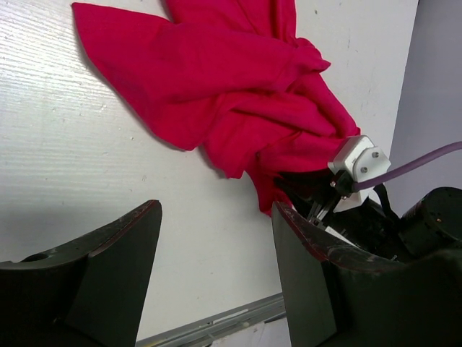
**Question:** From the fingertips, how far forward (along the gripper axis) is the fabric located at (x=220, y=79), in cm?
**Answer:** 18.0 centimetres

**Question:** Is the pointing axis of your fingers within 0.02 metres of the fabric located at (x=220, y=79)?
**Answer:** nope

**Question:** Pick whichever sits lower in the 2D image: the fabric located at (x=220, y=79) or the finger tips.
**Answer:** the finger tips

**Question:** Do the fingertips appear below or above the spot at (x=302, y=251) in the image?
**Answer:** above

